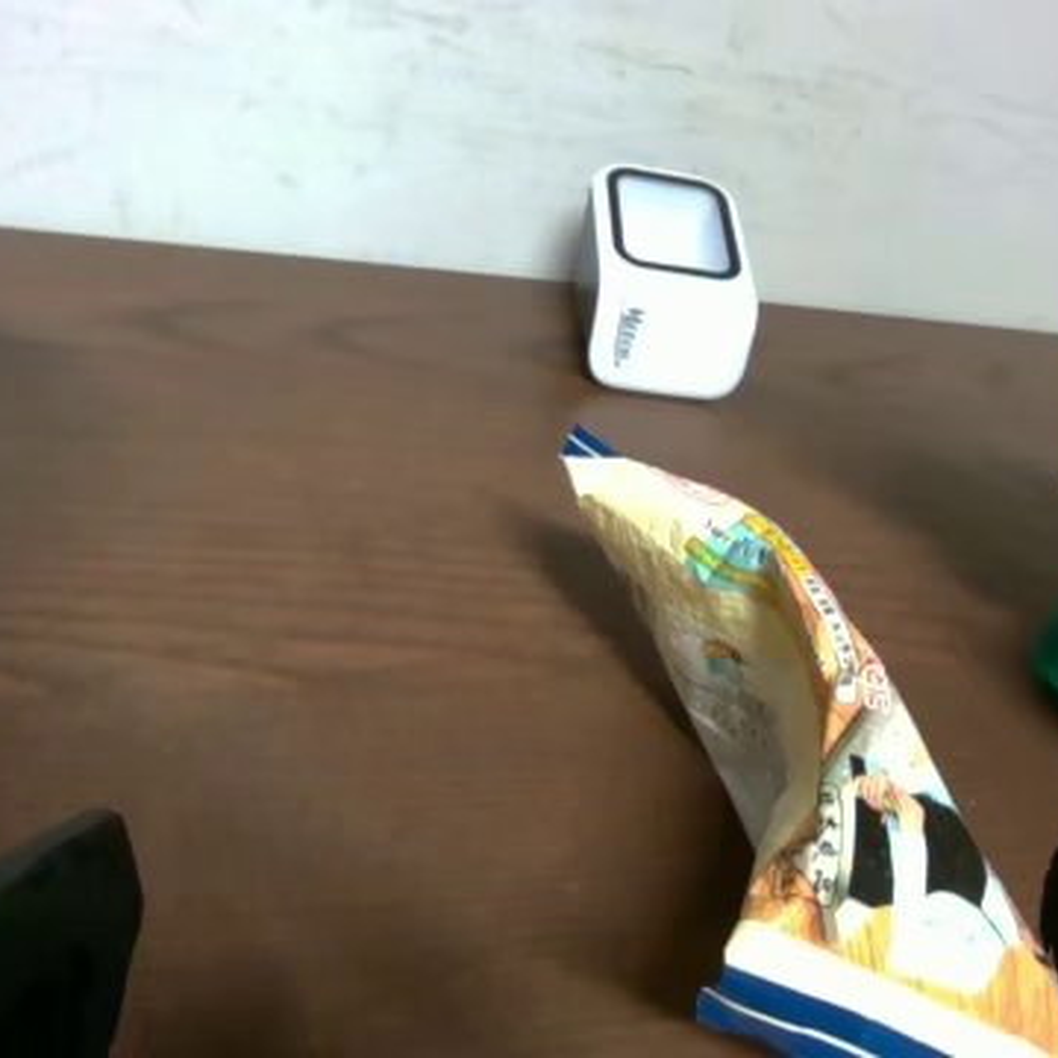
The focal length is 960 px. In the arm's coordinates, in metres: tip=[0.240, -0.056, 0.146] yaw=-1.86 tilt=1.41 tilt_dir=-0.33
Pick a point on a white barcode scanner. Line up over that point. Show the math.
White barcode scanner: pixel (668, 280)
Going straight down, the gripper lands: below the image
Offset right in the image ~ 0.063 m
Offset up in the image ~ 0.416 m
Image right, in the arm's axes = (cos(yaw), sin(yaw)) = (cos(-1.86), sin(-1.86)) = (-0.285, -0.958)
Image up, in the arm's axes = (-sin(yaw), cos(yaw)) = (0.958, -0.285)
Move = offset right * image right + offset up * image up = 0.063 * (-0.285, -0.958) + 0.416 * (0.958, -0.285) = (0.381, -0.179) m
Target = tip + move = (0.240, -0.056) + (0.381, -0.179) = (0.621, -0.235) m
Distance to move = sqrt(0.381**2 + (-0.179)**2) = 0.421 m
Already lined up (within 0.02 m)? 0.421 >= 0.02, so no
